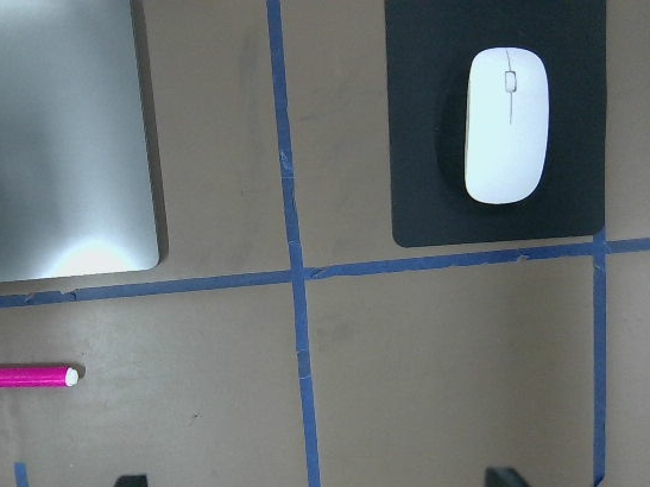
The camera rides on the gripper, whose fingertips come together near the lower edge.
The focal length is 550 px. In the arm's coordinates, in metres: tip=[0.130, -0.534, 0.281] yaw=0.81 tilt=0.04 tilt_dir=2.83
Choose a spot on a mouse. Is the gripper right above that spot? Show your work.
Mouse: pixel (509, 88)
Spot straight below the gripper: (294, 329)
Error right in the image: about 0.156 m
Error up in the image: about 0.177 m
Image right, in the arm's axes = (cos(yaw), sin(yaw)) = (cos(0.81), sin(0.81)) = (0.689, 0.724)
Image up, in the arm's axes = (-sin(yaw), cos(yaw)) = (-0.724, 0.689)
Move = error right * image right + error up * image up = 0.156 * (0.689, 0.724) + 0.177 * (-0.724, 0.689) = (-0.021, 0.235) m
Goal = tip + move = (0.130, -0.534) + (-0.021, 0.235) = (0.109, -0.299) m
Distance to move = sqrt((-0.021)^2 + 0.235^2) = 0.236 m
Lined up (within 0.02 m)? 0.236 >= 0.02, so no
